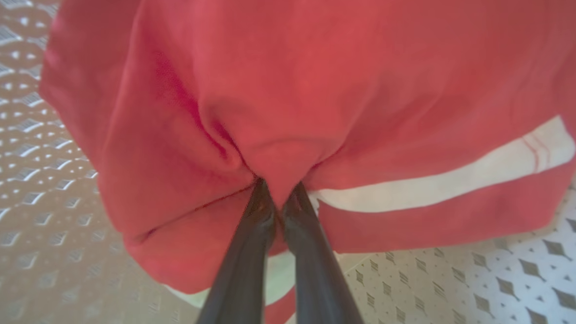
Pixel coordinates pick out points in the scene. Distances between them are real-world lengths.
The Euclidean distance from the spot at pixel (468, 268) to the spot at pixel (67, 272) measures 207 mm.
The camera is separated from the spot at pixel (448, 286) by 127 mm.
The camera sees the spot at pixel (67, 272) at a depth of 121 mm.
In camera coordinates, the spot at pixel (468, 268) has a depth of 123 mm.
